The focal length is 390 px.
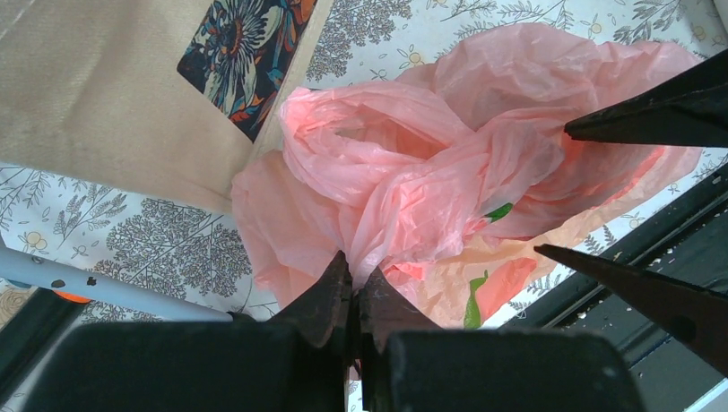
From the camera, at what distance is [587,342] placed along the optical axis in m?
0.033

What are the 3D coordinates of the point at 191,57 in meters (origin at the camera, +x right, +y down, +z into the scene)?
(-0.075, -0.064, 0.166)

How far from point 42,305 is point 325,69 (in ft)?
0.903

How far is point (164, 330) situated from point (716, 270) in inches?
18.10

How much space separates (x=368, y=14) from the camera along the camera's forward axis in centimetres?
32.8

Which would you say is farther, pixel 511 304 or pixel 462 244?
pixel 511 304

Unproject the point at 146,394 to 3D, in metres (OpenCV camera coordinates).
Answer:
(-0.017, 0.015, 0.030)

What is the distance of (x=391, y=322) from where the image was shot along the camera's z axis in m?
0.079

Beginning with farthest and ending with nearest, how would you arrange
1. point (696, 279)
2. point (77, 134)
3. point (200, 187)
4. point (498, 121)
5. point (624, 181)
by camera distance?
1. point (696, 279)
2. point (200, 187)
3. point (624, 181)
4. point (498, 121)
5. point (77, 134)

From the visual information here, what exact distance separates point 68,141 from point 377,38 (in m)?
0.267

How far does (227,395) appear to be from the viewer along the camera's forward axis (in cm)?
3.0

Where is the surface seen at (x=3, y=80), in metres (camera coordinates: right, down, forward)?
(-0.082, -0.029, 0.087)

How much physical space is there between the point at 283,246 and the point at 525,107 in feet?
0.408

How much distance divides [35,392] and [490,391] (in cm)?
3.7

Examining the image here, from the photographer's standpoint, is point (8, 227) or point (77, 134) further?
point (8, 227)

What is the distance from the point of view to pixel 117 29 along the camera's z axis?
11.8 centimetres

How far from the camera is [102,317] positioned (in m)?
0.295

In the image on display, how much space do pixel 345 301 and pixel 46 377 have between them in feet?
0.219

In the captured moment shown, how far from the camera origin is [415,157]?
0.478 ft

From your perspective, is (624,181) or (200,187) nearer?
(624,181)

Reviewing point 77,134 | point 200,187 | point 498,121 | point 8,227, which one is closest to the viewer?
point 77,134

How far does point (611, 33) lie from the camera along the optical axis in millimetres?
348

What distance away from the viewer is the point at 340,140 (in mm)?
139
